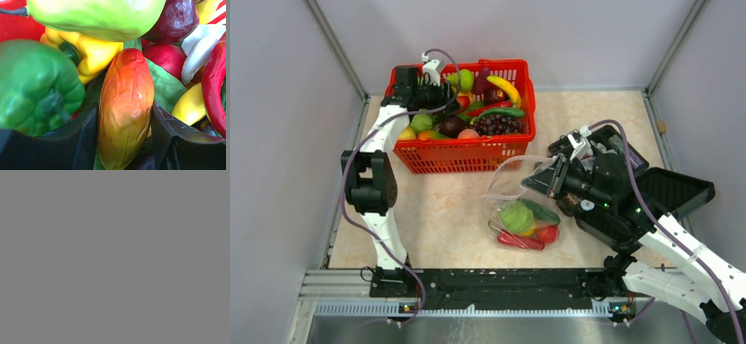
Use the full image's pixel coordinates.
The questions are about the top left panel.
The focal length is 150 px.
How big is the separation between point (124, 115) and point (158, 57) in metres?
0.131

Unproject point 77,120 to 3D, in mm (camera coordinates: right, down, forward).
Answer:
(-22, 22, 98)

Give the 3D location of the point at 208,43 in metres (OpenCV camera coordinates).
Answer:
(0.119, -0.053, 0.181)

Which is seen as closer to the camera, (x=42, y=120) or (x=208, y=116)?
(x=42, y=120)

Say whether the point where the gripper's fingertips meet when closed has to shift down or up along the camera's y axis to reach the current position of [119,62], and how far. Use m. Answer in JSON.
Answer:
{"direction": "up", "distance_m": 0.040}

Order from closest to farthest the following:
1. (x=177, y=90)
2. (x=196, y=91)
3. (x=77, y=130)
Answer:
(x=77, y=130) < (x=196, y=91) < (x=177, y=90)

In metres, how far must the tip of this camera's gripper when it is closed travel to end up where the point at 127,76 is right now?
0.034

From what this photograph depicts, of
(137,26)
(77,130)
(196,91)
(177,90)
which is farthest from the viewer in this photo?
(177,90)

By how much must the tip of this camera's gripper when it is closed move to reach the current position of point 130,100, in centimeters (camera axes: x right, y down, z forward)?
(0.1, -0.8, -3.2)

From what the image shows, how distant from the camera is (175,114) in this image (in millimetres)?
175

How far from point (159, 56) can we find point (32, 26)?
15.6cm

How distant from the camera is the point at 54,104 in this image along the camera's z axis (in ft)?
0.384

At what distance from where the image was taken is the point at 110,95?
0.122 metres

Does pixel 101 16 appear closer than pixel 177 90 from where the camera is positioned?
Yes

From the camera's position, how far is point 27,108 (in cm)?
9.9

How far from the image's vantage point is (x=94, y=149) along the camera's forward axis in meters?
0.115

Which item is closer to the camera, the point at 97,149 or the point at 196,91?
the point at 97,149

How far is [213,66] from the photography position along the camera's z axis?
6.09 inches

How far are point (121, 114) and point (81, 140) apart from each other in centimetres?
3.9

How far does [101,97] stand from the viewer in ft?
0.428

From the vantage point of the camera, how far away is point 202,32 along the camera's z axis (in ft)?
0.720

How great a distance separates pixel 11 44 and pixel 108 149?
105 millimetres

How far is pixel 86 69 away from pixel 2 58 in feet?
0.200

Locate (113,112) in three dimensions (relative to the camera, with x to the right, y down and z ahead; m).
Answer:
(0.001, 0.020, 0.113)

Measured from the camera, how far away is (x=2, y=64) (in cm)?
10.4

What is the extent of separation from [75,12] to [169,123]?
0.086 metres

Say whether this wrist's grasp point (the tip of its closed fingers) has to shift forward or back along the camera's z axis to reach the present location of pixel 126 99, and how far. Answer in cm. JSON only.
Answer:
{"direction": "back", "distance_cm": 3.2}
